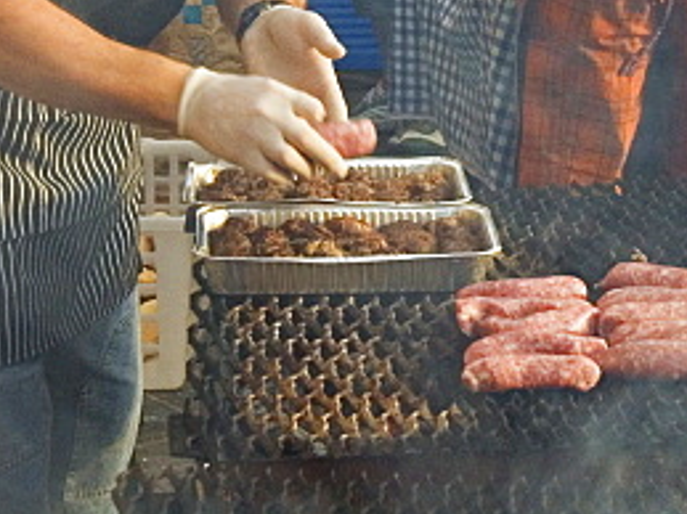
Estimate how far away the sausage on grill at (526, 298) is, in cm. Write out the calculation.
Edges: (455, 311), (583, 282)
Real size ≈ 24.7 cm
Apparent size = √((583 - 455)² + (311 - 282)²) = 131 px
Focal length ≈ 2090 px
Depth = focal length × real size / apparent size = 2090 × 24.7 / 131 = 394.1 cm
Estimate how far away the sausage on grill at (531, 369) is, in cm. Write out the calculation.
Edges: (461, 367), (600, 365)
Real size ≈ 23.4 cm
Apparent size = √((600 - 461)² + (367 - 365)²) = 139 px
Depth = focal length × real size / apparent size = 2090 × 23.4 / 139 = 351.8 cm
